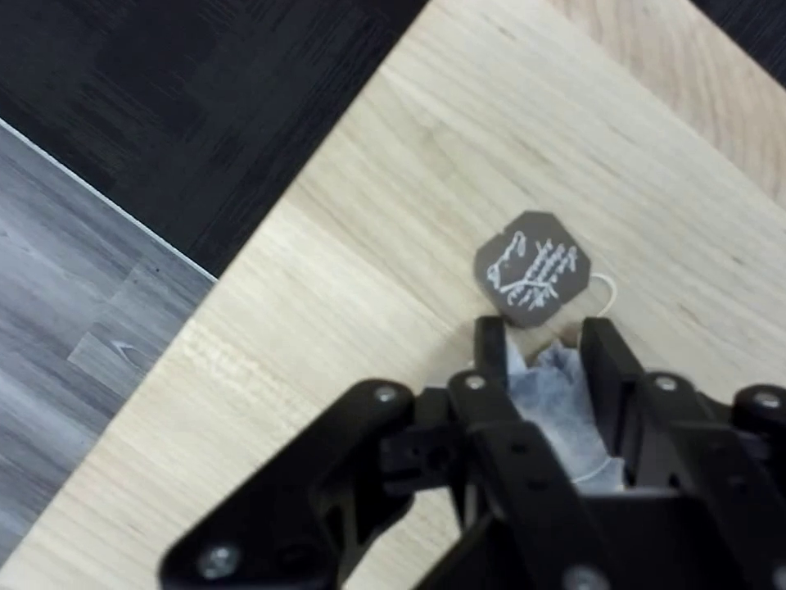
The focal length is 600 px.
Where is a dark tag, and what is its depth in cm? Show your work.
Location: (533, 263)
Edge pixels: (492, 301), (572, 236)
Span in pixels = √((572 - 492)² + (301 - 236)²) = 103 px
Physical span ≈ 2.8 cm
Distance from the camera = focal length × physical span / span in pixels = 600 × 2.8 / 103 = 16.3 cm
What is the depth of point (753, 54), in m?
1.024
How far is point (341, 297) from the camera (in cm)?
16.8
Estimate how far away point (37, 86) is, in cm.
94.4
